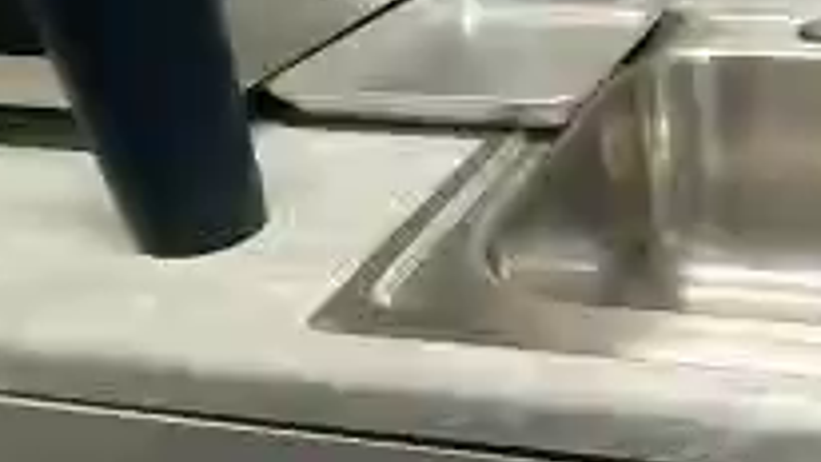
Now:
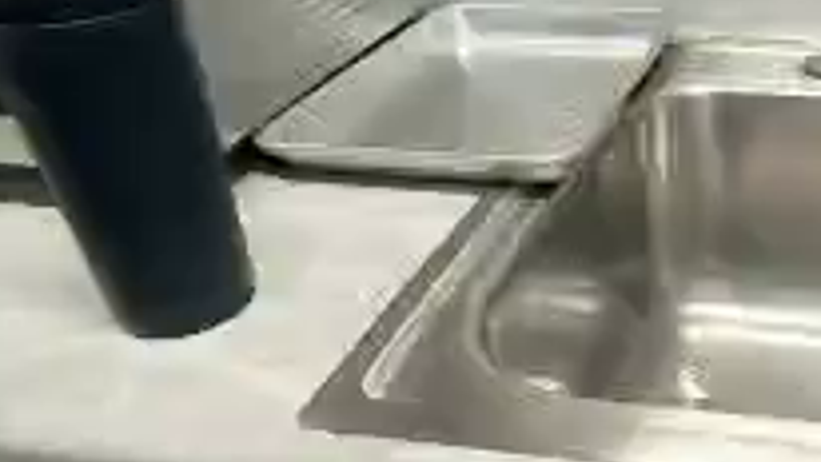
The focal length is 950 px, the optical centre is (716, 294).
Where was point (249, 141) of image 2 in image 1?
[262, 87]
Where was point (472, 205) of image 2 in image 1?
[477, 147]
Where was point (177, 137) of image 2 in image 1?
[196, 48]
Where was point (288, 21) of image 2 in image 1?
out of view
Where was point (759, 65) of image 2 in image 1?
[756, 31]
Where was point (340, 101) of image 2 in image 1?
[350, 56]
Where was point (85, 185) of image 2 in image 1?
[107, 95]
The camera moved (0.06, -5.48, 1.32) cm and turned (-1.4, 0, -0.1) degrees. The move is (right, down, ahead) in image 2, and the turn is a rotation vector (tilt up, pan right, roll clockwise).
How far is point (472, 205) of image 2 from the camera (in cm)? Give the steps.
Same point in image 1: (477, 147)
Lens distortion: small
With the camera's turn undone = (477, 147) rotated by (1.4, 0, 0.1) degrees = (476, 123)
Parallax in y = 123 - 205 = -82 px
Pixels from centre = 123 - 294 = -171 px
Depth = (focal length * move down - pixels from centre * move ahead) / parallax = (950 * (-5.48) - (-171) * 1.32) / (-82) = (-5206 - (-225.72)) / (-82) = -4980.28 / (-82) = 60.7 cm
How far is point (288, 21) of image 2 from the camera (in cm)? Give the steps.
Same point in image 1: out of view, so can't triangulate
Estimated depth ~ 66.6 cm
